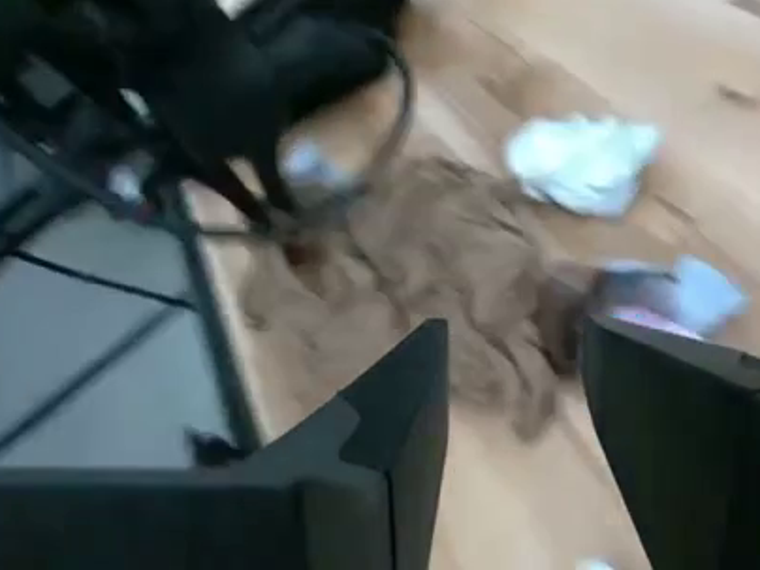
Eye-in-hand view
The real width of the white tissue scrap at (578, 157) is roughly 5.2 centimetres.
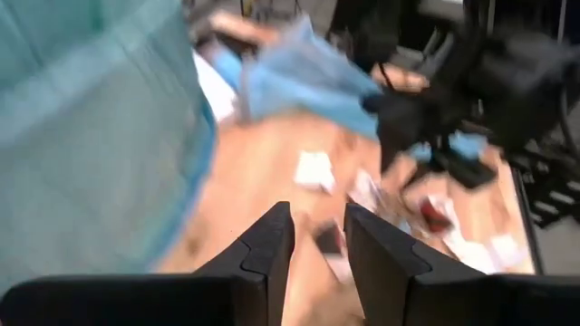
The real width of the trash at (313, 177) is roughly 6.1 centimetres.
